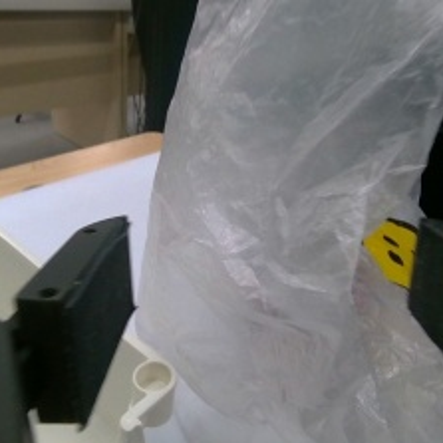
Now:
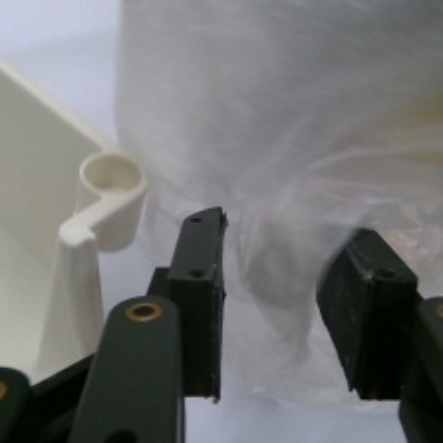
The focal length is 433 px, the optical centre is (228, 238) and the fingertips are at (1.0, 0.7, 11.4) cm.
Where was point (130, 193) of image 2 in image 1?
[165, 388]
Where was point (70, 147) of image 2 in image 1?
[128, 356]
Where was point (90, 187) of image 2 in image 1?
[139, 388]
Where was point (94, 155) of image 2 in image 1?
[142, 364]
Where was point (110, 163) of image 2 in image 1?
[152, 368]
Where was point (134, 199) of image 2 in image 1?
[168, 392]
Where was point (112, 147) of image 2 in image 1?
[154, 356]
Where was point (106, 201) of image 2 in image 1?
[149, 396]
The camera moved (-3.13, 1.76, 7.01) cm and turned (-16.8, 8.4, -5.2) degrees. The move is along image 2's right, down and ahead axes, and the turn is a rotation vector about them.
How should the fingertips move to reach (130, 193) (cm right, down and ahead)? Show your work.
Same point in image 1: (165, 388)
Lens distortion: small
Corrected for the turn = (165, 388) rotated by (16.8, -8.4, 5.2) degrees = (96, 249)
Parallax in y = 249 - 193 = 56 px
Pixels from centre = 249 - 238 = 11 px
Depth = (focal length * move down - pixels from centre * move ahead) / parallax = (433 * 1.76 - 11 * 7.01) / 56 = (762.08 - 77.11) / 56 = 684.97 / 56 = 12.2 cm
Right of the camera = (x - centre x) * depth / focal length = (130 - 228) * 12.2 / 433 = -2.8 cm
Down from the camera = (y - centre y) * depth / focal length = (193 - 238) * 12.2 / 433 = -1.3 cm
Offset = (right, down, depth) - fingertips = (-2.8, -1.3, 12.2) - (1.0, 0.7, 11.4) = (-3.8, -2.0, 0.8) cm
Is that point where the fingertips would close? maybe
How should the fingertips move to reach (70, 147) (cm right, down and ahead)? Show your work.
Same point in image 1: (128, 356)
Lens distortion: small
Corrected for the turn = (128, 356) rotated by (16.8, -8.4, 5.2) degrees = (58, 216)
Parallax in y = 216 - 147 = 69 px
Pixels from centre = 216 - 238 = -22 px
Depth = (focal length * move down - pixels from centre * move ahead) / parallax = (433 * 1.76 - (-22) * 7.01) / 69 = (762.08 - (-154.22)) / 69 = 916.3 / 69 = 13.3 cm
Right of the camera = (x - centre x) * depth / focal length = (70 - 228) * 13.3 / 433 = -4.9 cm
Down from the camera = (y - centre y) * depth / focal length = (147 - 238) * 13.3 / 433 = -2.8 cm
Offset = (right, down, depth) - fingertips = (-4.9, -2.8, 13.3) - (1.0, 0.7, 11.4) = (-5.9, -3.5, 1.9) cm
Is that point where the fingertips would close? no
